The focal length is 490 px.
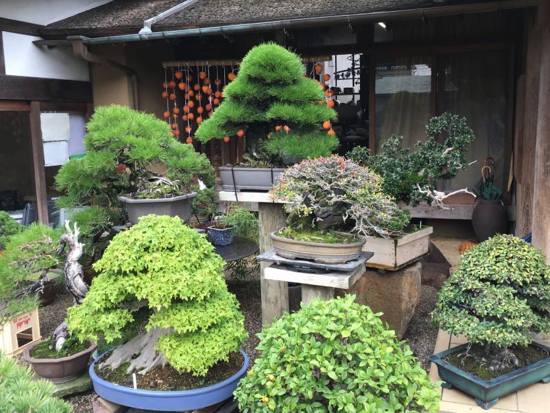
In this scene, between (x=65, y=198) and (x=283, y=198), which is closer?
(x=283, y=198)

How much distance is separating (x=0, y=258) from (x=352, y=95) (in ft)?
18.4

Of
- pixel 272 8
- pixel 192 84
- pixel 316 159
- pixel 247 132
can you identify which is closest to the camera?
pixel 316 159

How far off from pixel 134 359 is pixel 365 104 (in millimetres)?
5541

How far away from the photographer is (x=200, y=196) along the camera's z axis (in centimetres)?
479

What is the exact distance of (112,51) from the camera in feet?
22.9

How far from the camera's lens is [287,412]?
91.2 inches

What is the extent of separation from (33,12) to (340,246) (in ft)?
18.6

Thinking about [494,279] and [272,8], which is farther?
[272,8]

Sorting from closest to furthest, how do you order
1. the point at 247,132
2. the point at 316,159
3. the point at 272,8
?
the point at 316,159
the point at 247,132
the point at 272,8

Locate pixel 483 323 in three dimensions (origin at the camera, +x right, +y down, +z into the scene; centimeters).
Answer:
(129, 73, 305)

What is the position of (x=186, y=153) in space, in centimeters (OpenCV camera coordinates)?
(-76, -46, 428)

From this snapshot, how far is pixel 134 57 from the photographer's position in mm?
7304

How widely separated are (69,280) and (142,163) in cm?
111

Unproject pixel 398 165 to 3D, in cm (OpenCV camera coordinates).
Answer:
(108, -36, 430)

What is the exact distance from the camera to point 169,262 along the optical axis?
9.00 ft

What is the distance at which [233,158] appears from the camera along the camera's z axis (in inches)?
312

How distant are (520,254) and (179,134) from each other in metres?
5.96

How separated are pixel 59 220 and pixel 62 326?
3465 millimetres

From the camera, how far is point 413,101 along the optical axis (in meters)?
6.69

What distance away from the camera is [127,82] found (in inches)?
281

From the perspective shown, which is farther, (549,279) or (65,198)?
(65,198)

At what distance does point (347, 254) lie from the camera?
112 inches
